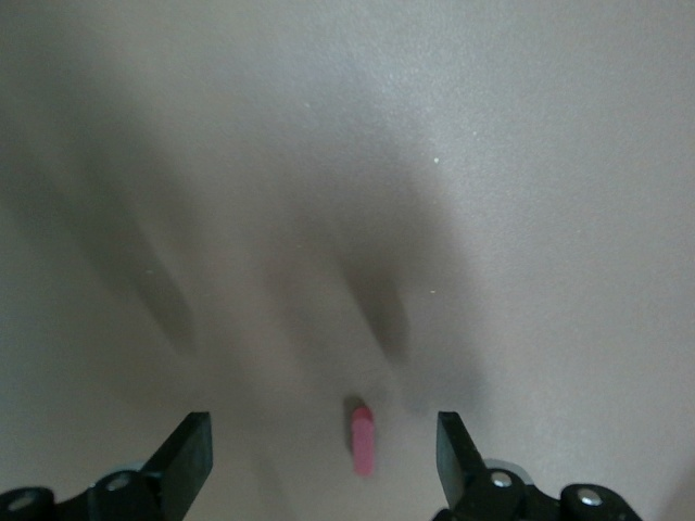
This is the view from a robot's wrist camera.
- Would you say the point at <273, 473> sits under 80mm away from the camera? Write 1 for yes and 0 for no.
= 0
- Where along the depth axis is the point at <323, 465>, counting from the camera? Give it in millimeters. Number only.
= 184
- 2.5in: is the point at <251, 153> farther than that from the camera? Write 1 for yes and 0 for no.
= 1
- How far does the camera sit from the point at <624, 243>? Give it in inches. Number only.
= 6.2
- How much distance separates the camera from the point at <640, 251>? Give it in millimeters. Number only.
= 158
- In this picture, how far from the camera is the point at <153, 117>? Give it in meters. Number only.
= 0.153
